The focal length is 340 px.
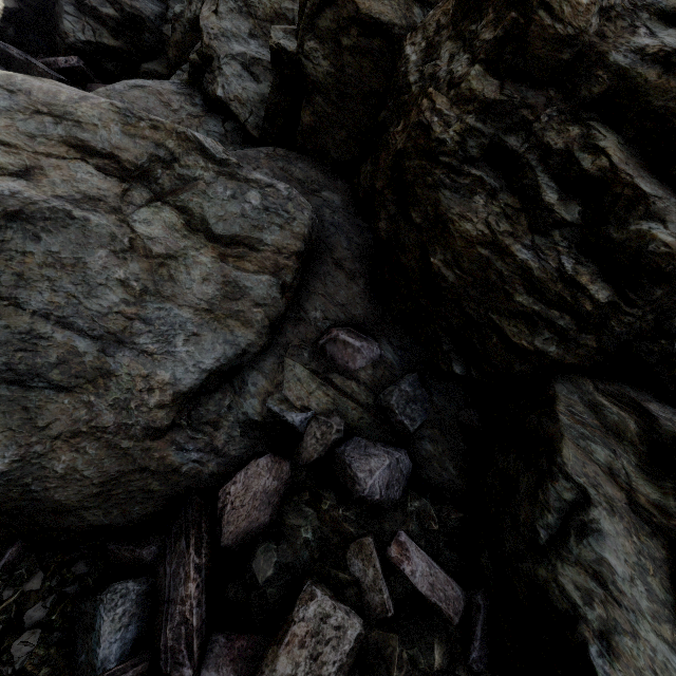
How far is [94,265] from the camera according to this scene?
9.11ft

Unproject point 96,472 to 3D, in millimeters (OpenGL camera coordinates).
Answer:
(-1968, -1098, -2756)

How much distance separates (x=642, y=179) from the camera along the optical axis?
2.55 m

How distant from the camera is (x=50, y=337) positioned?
2.67 m

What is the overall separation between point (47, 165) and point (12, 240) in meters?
0.66

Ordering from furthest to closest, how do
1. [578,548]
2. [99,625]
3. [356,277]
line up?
[356,277], [99,625], [578,548]

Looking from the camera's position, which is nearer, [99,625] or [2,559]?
[99,625]

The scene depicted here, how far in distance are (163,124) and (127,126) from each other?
292mm

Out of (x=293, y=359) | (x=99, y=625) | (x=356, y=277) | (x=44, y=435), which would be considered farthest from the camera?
(x=356, y=277)

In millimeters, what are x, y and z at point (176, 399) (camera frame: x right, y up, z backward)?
(-1437, -551, -3016)

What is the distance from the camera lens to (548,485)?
248 centimetres

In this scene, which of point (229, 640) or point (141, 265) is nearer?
point (229, 640)

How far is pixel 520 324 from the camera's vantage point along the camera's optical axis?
2912mm

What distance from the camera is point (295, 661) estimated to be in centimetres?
220

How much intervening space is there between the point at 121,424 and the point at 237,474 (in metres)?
1.04

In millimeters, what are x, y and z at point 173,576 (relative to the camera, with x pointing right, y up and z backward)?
(-1201, -1741, -2471)

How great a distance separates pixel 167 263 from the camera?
3.04 meters

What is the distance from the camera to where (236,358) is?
335 cm

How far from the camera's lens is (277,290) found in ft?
12.0

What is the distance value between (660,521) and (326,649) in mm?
2389

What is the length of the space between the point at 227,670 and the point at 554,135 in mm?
4667

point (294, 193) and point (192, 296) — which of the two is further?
point (294, 193)

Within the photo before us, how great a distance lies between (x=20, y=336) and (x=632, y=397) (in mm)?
4910
